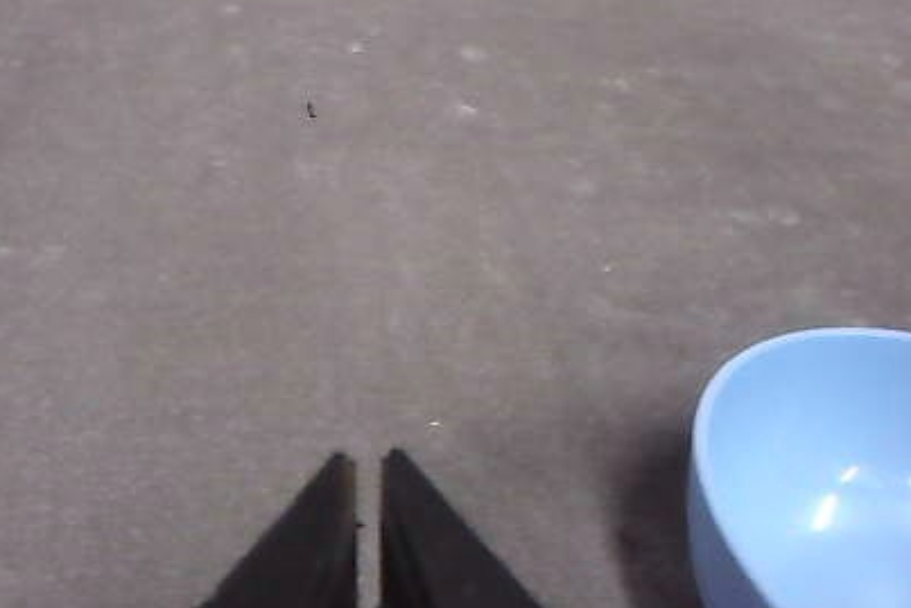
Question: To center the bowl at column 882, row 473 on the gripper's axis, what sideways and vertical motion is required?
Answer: right 14 centimetres and down 9 centimetres

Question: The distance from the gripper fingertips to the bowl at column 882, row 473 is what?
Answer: 21 centimetres

